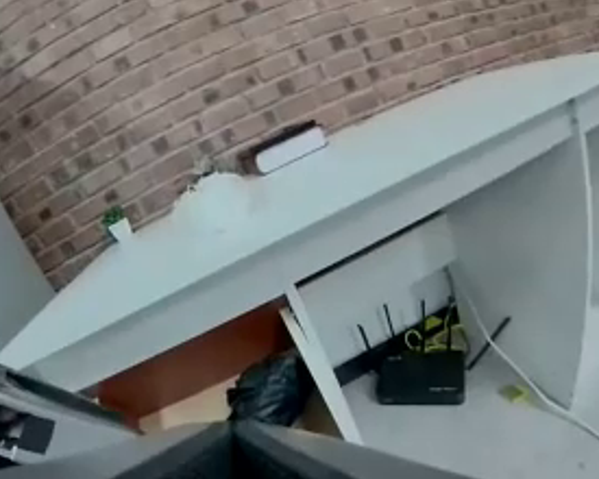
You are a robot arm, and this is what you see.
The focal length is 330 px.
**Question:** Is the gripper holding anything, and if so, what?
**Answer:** Nothing that can be seen

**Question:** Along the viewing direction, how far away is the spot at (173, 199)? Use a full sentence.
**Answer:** The spot at (173, 199) appears at a camera distance of 31.9 in.

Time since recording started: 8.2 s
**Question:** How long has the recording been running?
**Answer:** 8.2 s

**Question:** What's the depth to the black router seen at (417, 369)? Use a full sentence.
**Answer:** Seen from the camera, the black router seen at (417, 369) lies at a depth of 37.0 in.

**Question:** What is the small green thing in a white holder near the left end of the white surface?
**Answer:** A small potted plant

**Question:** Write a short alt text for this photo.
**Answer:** A tilted view of a white cabinet with open shelves against a brick wall.

